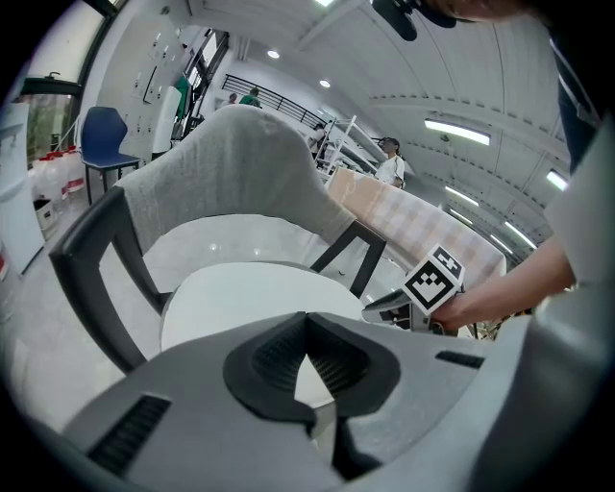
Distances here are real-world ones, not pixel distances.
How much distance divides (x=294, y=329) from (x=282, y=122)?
0.443 meters

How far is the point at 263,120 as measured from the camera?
0.288 meters

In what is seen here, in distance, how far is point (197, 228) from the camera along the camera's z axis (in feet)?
3.442

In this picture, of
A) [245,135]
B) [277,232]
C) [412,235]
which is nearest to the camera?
[245,135]

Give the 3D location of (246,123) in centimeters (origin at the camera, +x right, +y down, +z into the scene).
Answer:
(-13.6, -27.1, 26.2)

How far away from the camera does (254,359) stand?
53mm

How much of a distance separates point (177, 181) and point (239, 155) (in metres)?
0.156

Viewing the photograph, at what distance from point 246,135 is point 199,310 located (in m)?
0.369

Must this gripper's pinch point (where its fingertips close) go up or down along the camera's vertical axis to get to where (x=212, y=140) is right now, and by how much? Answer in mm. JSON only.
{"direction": "up", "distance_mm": 254}

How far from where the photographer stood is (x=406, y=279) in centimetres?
18.5

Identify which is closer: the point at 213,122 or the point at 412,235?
the point at 213,122

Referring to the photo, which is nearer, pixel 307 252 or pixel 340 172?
pixel 340 172

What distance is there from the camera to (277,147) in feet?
1.096

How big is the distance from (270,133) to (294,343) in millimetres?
418

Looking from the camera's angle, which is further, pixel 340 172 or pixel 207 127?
pixel 340 172

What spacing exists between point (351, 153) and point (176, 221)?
10.245 feet

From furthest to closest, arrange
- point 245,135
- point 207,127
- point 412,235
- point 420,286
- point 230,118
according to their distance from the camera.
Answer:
point 412,235
point 245,135
point 230,118
point 207,127
point 420,286

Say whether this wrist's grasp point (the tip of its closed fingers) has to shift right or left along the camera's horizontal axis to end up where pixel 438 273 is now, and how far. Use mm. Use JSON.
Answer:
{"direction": "right", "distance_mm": 171}

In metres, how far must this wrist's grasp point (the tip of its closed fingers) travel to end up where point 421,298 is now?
0.167

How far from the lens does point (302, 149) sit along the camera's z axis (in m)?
0.365

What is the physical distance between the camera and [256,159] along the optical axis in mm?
320

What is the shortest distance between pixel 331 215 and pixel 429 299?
0.324 m

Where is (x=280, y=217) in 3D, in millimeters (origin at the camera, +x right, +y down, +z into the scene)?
(-79, -75, 434)

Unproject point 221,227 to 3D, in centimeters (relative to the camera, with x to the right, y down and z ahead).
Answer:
(-76.4, -13.5, 119.9)

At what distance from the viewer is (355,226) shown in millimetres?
399

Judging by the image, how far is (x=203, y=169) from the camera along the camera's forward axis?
0.231 metres

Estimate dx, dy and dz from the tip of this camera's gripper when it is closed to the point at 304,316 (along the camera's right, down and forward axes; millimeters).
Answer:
(-9, 0, -13)
